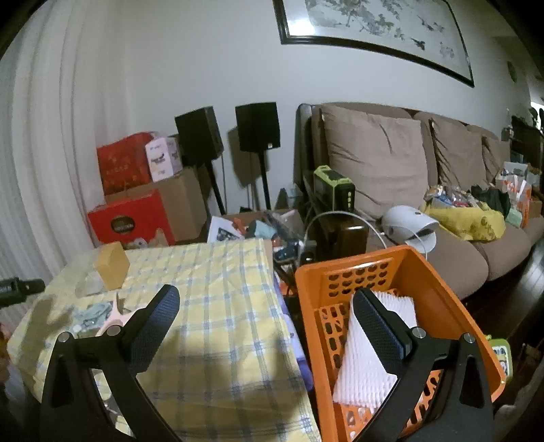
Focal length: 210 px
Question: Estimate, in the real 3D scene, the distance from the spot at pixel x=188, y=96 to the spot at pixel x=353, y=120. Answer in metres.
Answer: Close to 0.831 metres.

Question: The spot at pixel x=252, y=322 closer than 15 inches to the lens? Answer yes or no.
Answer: Yes.

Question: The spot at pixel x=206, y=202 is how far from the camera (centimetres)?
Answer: The camera is 112.8 centimetres from the spot at pixel x=206, y=202.

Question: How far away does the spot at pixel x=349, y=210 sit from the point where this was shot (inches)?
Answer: Depth: 18.7 inches.

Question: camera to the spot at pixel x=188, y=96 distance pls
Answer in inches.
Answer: Looks like 35.4 inches.

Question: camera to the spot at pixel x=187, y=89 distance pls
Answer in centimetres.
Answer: Estimated at 88.3 centimetres.

